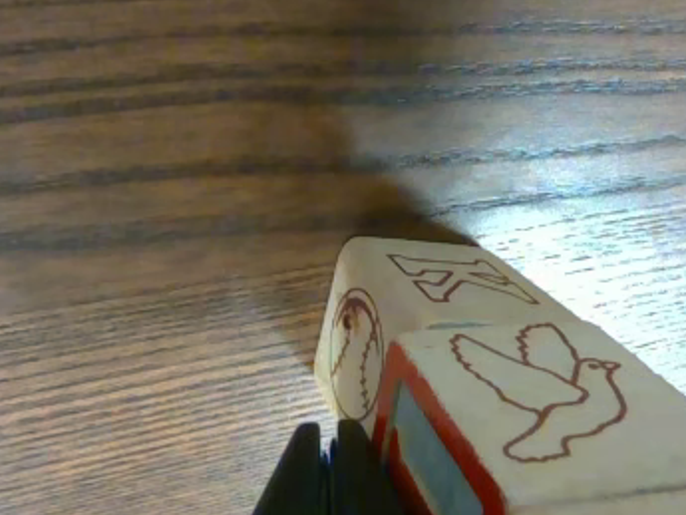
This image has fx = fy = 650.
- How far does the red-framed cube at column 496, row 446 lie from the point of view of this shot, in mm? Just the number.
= 64
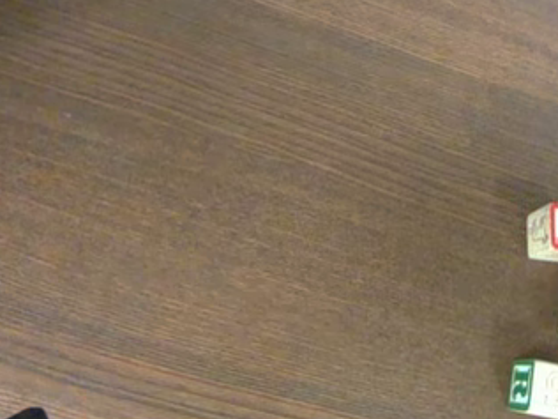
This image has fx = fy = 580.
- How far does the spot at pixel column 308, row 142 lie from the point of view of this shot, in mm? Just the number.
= 379
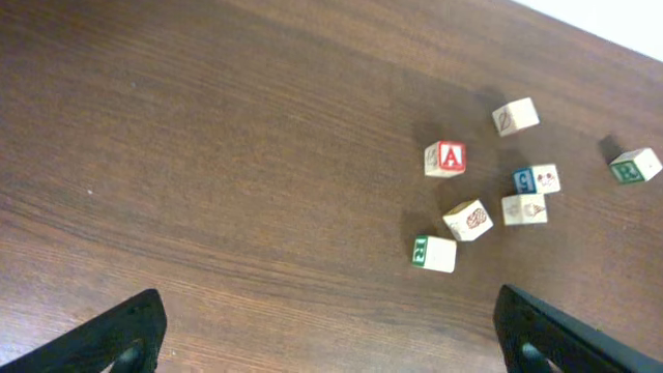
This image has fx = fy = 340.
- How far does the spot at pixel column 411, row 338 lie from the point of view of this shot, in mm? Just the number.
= 332
